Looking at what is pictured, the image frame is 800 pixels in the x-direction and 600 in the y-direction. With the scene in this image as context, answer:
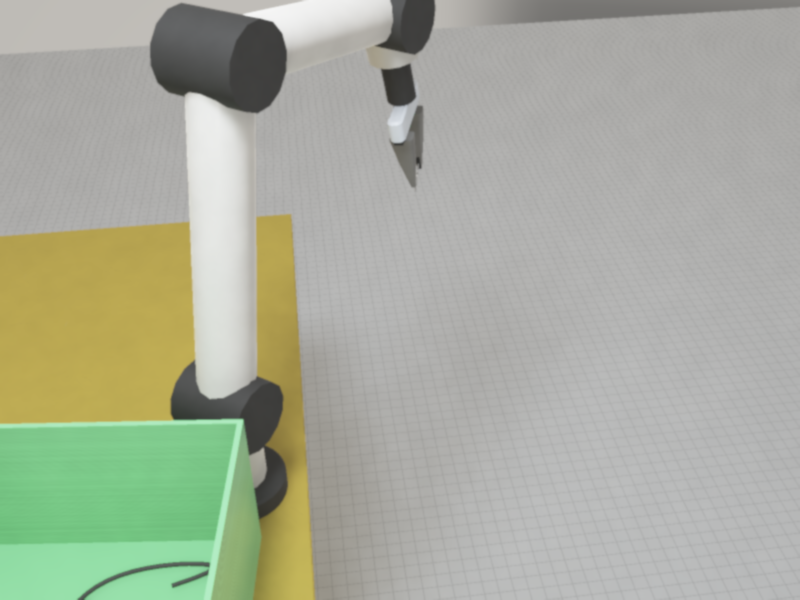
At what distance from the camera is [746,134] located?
13.078ft

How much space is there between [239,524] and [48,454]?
0.27m

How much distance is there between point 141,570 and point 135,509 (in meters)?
0.08

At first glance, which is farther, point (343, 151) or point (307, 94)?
point (307, 94)

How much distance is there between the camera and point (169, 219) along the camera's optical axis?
347.8 centimetres

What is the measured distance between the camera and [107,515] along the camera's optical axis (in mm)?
1240

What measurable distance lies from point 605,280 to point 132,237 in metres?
1.72

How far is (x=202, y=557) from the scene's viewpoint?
1.25 metres

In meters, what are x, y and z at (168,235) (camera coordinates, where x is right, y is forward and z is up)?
(-0.482, 1.930, 0.134)

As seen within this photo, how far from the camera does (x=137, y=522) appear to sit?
1249 millimetres

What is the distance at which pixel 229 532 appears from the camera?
1.04 m

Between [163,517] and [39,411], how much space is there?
381 millimetres

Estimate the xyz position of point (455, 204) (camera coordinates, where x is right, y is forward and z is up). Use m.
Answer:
(0.212, 3.536, 0.364)

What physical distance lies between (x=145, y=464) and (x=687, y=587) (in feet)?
4.64

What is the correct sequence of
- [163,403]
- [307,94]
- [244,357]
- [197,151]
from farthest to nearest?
[307,94] → [163,403] → [244,357] → [197,151]

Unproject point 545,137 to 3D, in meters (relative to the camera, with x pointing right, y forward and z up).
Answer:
(0.626, 3.993, 0.700)

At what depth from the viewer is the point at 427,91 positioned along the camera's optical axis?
4413 mm

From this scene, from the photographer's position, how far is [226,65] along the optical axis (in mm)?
972

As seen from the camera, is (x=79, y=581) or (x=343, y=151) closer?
(x=79, y=581)

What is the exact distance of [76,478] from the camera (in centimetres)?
119.9

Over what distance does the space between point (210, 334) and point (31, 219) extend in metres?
2.62

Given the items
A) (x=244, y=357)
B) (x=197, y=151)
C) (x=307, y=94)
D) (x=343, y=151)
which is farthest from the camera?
(x=307, y=94)

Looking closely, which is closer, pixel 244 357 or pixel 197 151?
pixel 197 151
